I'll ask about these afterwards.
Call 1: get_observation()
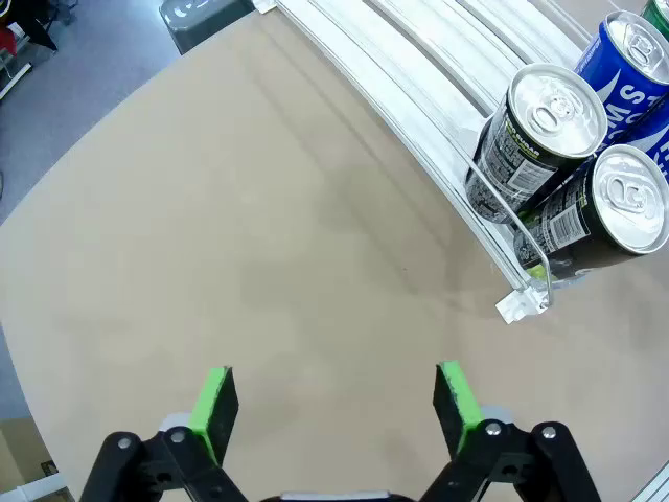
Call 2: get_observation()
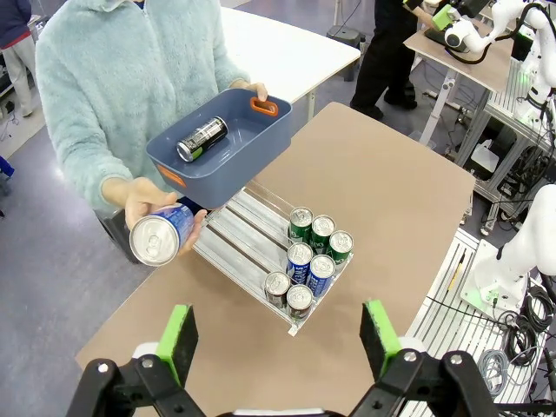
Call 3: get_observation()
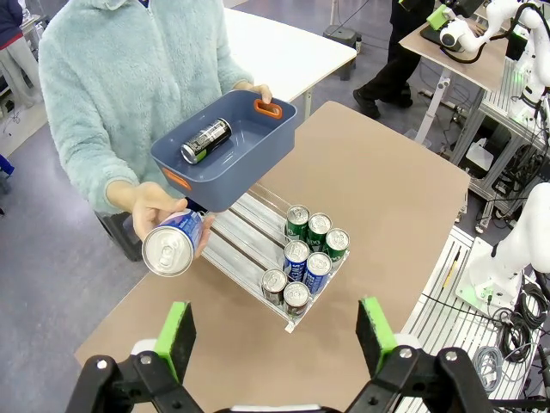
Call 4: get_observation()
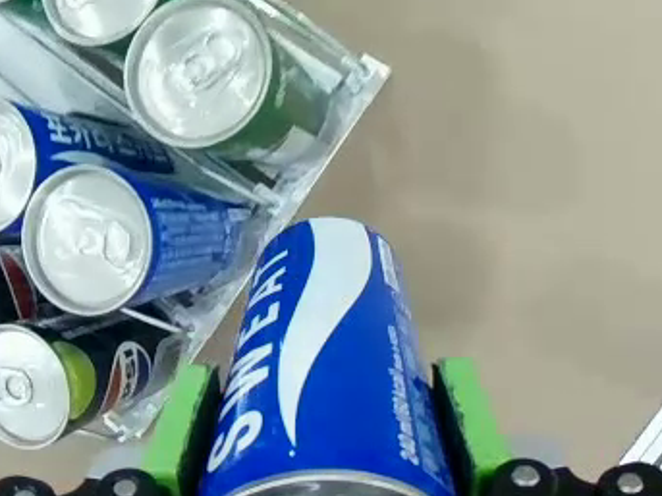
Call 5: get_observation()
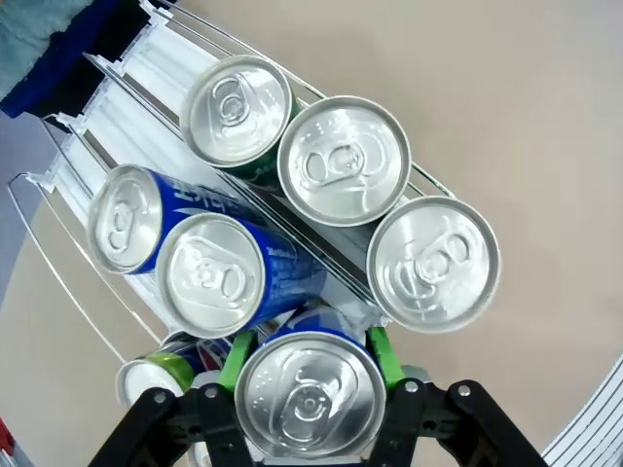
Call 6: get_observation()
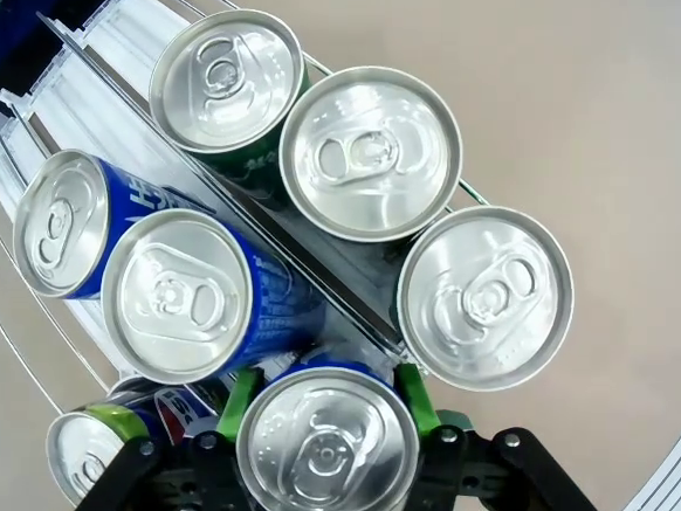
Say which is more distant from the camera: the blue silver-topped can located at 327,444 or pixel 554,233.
Pixel 554,233.
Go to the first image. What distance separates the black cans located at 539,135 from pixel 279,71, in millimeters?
242 millimeters.
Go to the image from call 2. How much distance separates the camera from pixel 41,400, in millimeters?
1187 millimeters.
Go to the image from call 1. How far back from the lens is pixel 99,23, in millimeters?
1591 millimeters.
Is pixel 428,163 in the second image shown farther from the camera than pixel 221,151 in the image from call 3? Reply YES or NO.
YES.
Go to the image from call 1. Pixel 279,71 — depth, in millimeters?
307 millimeters.
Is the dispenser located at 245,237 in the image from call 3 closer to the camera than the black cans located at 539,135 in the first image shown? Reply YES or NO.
NO.
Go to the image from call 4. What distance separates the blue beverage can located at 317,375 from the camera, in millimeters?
128 millimeters.
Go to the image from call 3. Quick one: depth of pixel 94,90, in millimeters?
517 millimeters.
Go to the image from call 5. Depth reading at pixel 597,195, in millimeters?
239 millimeters.
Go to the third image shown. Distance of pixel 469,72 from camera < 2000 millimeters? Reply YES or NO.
YES.
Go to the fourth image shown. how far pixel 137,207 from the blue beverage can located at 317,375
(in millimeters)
124 millimeters.
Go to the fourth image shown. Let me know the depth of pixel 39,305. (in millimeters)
302 millimeters.
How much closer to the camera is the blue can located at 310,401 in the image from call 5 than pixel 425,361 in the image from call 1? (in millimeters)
145 millimeters.
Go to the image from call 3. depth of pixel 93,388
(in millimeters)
77 millimeters.
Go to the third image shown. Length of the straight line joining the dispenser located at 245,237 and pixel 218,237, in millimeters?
71 millimeters.
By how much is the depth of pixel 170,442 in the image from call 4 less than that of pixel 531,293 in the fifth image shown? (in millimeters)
127 millimeters.
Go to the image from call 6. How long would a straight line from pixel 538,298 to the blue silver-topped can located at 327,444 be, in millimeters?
72 millimeters.
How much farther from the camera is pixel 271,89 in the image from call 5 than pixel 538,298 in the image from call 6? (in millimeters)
30 millimeters.
